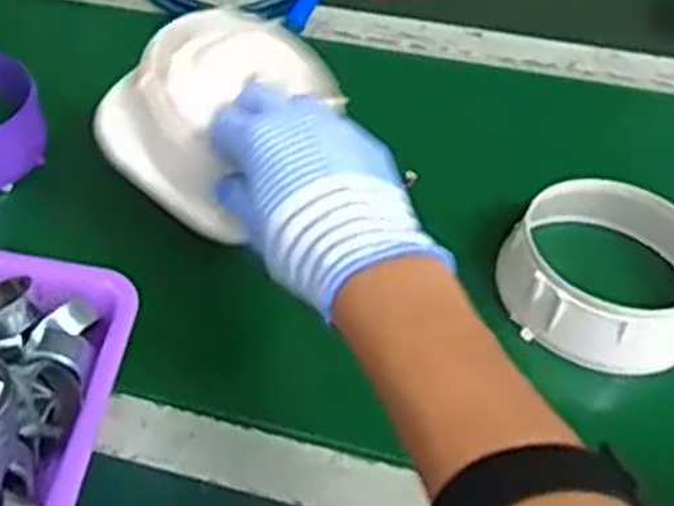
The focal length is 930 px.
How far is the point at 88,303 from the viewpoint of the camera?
0.523 meters

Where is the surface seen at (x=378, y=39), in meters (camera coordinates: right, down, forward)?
(0.036, -0.189, 0.832)

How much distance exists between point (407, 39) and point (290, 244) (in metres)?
0.430

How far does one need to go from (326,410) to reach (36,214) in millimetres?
298

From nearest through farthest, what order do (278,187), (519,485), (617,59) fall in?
(519,485)
(278,187)
(617,59)

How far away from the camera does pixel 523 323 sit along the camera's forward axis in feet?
2.100

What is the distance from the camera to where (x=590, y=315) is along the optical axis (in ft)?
2.011

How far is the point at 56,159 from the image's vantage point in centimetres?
81.0

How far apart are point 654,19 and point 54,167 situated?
1.840 ft

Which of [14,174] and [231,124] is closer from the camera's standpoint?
[231,124]

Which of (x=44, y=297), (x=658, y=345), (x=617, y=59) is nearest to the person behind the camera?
(x=44, y=297)

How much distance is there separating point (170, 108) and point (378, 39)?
33.2 cm

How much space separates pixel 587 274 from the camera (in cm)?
66.4

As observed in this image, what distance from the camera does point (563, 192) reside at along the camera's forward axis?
651 millimetres

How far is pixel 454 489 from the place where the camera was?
1.160 ft

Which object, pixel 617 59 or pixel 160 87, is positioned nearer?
pixel 160 87

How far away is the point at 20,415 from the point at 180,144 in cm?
17.8

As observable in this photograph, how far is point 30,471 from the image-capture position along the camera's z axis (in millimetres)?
484

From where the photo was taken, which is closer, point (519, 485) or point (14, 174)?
point (519, 485)

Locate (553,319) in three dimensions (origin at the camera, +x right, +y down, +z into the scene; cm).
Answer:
(12.9, 3.8, 62.4)

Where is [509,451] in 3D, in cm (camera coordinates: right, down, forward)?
(5.6, 6.5, 34.7)

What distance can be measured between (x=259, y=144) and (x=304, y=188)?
0.034 metres

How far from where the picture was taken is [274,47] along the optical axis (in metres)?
0.578
